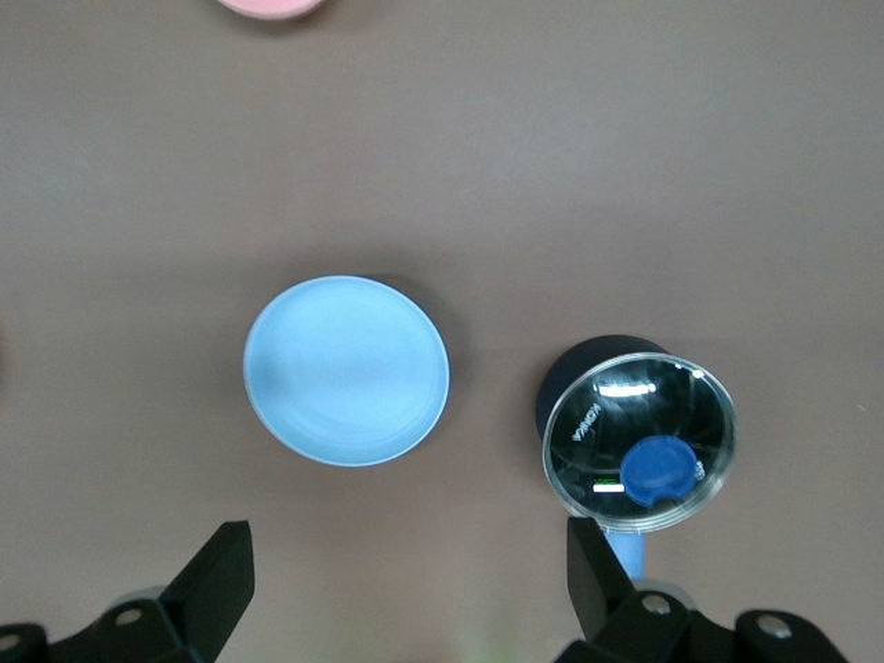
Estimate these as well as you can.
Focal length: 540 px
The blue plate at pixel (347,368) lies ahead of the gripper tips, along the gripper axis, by 14.9 inches.
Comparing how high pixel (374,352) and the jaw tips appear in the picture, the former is higher.
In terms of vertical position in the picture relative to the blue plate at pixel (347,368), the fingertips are further down.
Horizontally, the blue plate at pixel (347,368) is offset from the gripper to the left.
